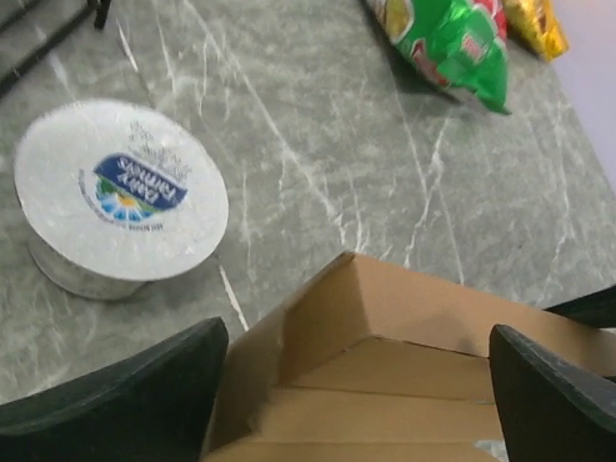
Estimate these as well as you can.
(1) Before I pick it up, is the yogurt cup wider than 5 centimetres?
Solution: yes
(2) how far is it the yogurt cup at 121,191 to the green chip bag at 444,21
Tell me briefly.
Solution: About 26.7 centimetres, straight-line.
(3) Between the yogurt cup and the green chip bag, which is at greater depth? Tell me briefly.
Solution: The green chip bag.
